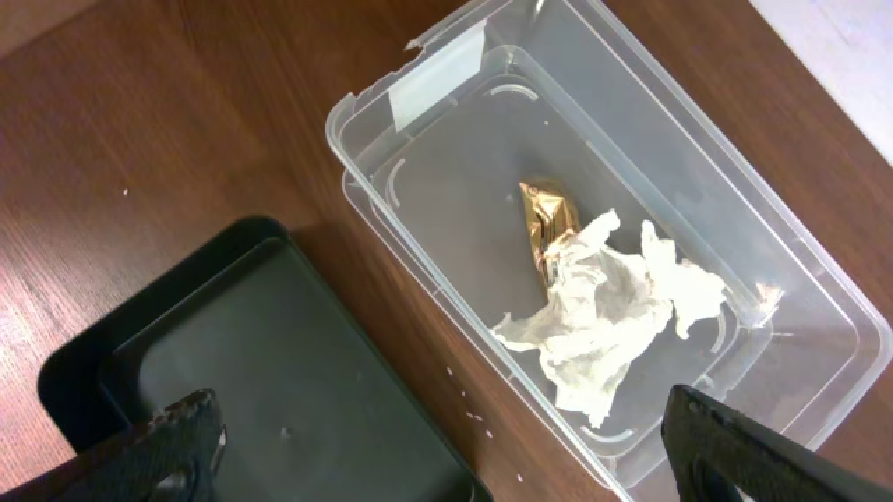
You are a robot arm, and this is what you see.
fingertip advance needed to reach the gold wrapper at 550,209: 24.2 centimeters
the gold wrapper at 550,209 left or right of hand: right
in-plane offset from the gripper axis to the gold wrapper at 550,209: right by 7.5 centimeters, down by 4.6 centimeters
